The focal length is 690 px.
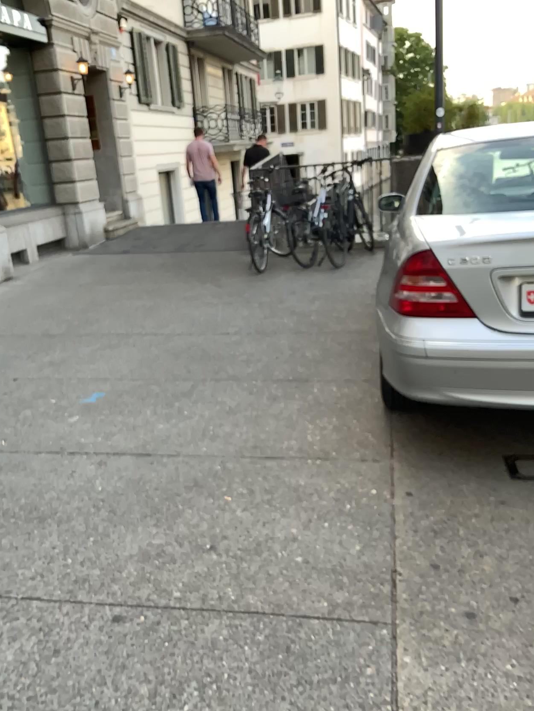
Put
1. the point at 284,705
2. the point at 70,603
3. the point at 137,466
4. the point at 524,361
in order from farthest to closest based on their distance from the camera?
the point at 137,466 > the point at 524,361 > the point at 70,603 > the point at 284,705

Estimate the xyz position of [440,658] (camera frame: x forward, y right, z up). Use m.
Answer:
(1.93, 0.49, -0.85)

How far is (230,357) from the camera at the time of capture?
475cm

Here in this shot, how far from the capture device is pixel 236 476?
3.08 m

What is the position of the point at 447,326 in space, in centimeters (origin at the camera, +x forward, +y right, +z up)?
(278, 72, 12)

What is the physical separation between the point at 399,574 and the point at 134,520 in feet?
3.49

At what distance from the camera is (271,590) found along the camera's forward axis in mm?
2251

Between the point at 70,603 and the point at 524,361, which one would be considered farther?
the point at 524,361

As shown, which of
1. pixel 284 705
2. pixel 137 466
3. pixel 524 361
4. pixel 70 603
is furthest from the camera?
pixel 137 466

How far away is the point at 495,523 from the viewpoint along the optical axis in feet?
8.54

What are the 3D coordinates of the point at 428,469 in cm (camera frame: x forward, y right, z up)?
(303, 71, -50)

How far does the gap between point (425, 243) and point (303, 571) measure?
53.6 inches

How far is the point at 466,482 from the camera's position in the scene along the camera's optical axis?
2.91m

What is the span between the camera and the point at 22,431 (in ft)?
12.1

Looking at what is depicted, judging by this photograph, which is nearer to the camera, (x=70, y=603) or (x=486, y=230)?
(x=70, y=603)

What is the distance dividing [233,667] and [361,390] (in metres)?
2.33

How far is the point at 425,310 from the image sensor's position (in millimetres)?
2807

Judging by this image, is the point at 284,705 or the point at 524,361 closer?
the point at 284,705

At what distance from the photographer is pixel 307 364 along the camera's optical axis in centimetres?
453

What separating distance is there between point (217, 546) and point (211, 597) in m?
0.30

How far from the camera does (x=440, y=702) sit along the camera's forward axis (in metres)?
1.77

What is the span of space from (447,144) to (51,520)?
270 centimetres

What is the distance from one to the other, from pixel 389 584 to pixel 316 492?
688 mm
